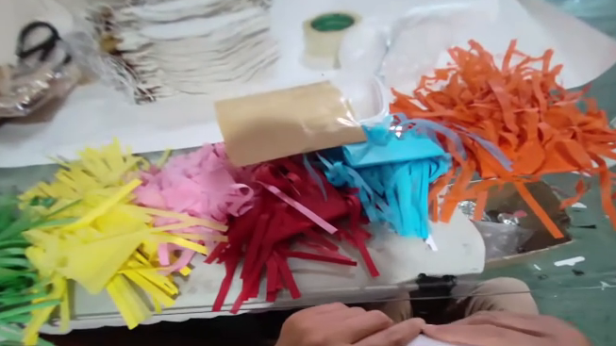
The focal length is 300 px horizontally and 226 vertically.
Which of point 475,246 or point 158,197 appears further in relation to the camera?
point 158,197

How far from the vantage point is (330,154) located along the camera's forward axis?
15.77 inches

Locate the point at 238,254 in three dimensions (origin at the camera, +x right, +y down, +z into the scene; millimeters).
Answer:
(-85, 127, 345)

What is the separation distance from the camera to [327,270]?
32.2 cm

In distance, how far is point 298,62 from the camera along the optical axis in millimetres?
650

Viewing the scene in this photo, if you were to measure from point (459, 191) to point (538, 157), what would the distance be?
0.373 ft

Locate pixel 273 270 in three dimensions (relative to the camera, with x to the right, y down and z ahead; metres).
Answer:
(-0.041, 0.146, 0.321)

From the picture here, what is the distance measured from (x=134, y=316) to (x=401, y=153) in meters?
0.408

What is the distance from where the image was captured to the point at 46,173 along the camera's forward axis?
540 mm

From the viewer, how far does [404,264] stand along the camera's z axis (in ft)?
1.016

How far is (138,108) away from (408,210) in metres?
0.542

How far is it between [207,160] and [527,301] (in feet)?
2.237

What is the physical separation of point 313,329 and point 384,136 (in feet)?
1.090

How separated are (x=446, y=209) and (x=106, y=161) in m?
0.514

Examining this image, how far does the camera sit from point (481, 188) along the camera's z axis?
1.196ft

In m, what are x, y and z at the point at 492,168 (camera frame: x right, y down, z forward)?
(0.228, -0.007, 0.368)

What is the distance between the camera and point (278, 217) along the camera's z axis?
35.6 cm

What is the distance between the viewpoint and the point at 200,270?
35.4cm

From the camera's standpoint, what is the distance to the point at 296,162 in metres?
0.396
